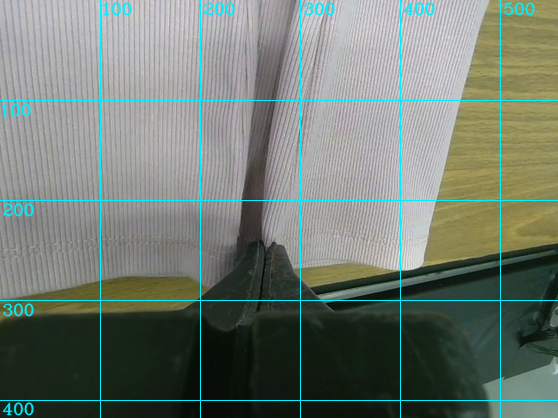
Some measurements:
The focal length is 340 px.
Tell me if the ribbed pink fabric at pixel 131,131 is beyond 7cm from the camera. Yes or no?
Yes
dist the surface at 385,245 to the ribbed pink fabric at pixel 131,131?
Approx. 12.4cm
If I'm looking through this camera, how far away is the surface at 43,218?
Approx. 12.2cm
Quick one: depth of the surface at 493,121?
Approx. 18.6cm
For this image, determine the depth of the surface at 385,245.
Approx. 16.9cm
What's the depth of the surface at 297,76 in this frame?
Approx. 12.7cm
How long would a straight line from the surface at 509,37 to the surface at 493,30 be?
Approx. 1.3cm
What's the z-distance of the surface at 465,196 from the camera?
Approx. 20.2cm
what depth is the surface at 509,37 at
Approx. 16.7cm
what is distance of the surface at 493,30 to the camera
Approx. 16.2cm
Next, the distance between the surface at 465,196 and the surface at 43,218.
Approx. 21.2cm
